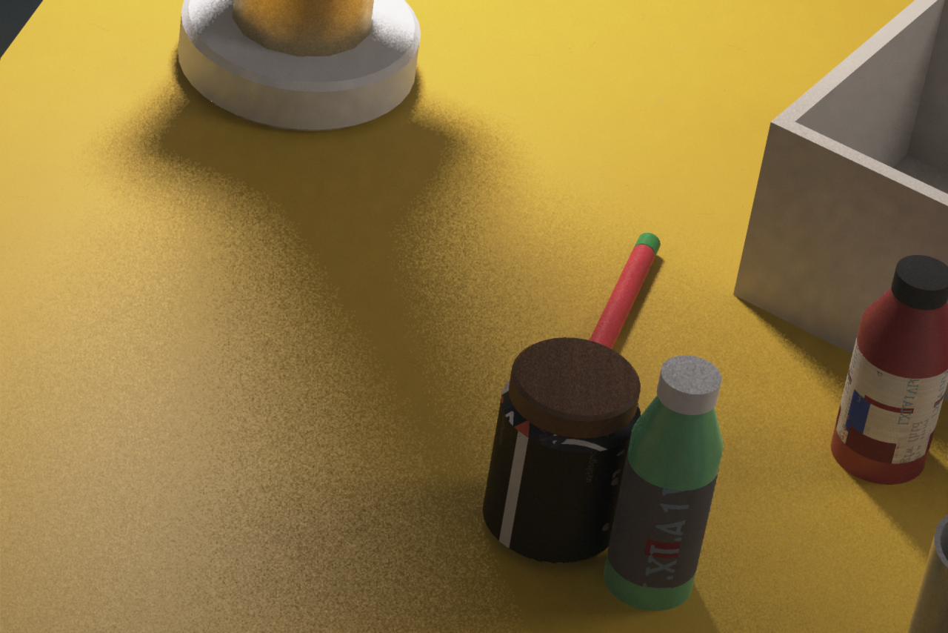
What's the length of the vector from the surface at 578,187 to the jar at 561,450? Report lengths in meters. No need to be exact. Digits only.
0.3

For this image, determine the depth of the jar at 561,450. Report lengths in meters. No need to be exact. Digits only.
1.7

Let me know the depth of the marker at 626,290. Report lengths in meters. No need to be exact. Digits only.
1.9

From where this photo was taken, how far away is the surface at 578,187? Report lengths in meters. No need to be exact. Digits only.
2.0

Estimate how far the marker at 626,290 lies from the surface at 677,5 in the physical scene. Report lengths in meters. No need to be exact. Digits only.
0.3

Camera-to-bottle at 666,489 range? Report lengths in meters. No need to be exact. Digits only.
1.7

Depth check: is the surface at 677,5 in front of the surface at 860,202 from the camera's point of view?
no

How far off is the surface at 783,239 from whoever took this picture? Report lengths in meters. No need to be exact. Digits only.
1.9

